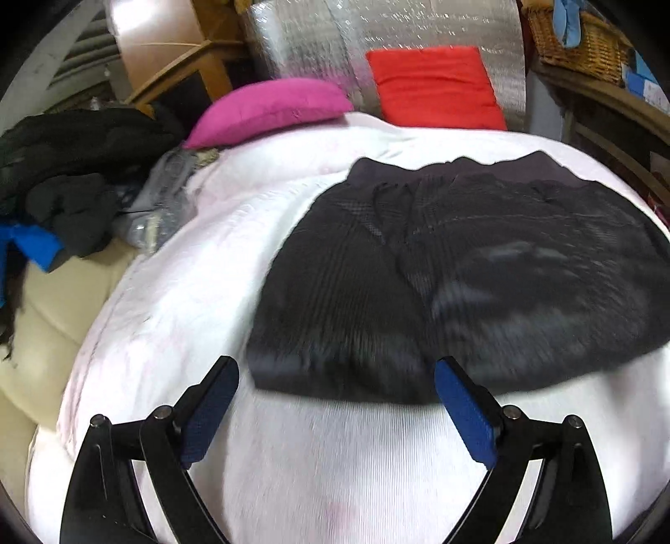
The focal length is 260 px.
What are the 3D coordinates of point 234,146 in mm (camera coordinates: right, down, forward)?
(-245, -351, 537)

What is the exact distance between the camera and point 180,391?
0.21 m

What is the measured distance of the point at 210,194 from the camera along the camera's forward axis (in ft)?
1.80

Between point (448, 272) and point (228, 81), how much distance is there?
0.93 meters

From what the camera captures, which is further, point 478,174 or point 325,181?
point 325,181

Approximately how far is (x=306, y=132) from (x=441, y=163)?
1.025ft

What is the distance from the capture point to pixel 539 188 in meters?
0.20

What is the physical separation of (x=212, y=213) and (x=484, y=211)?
1.709 ft

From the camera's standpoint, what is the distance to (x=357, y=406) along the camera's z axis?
171 millimetres

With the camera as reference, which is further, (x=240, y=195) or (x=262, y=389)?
(x=240, y=195)

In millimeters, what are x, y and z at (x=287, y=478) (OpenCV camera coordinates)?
(-33, 140, 147)

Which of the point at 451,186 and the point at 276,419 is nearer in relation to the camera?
the point at 276,419

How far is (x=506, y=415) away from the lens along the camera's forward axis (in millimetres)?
62

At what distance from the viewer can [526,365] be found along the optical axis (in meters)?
0.12

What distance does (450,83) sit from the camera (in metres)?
0.55

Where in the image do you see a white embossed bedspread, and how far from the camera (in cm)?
(209, 293), 29.5 cm

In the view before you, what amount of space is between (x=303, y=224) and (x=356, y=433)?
0.653 feet

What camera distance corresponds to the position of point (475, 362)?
0.404ft
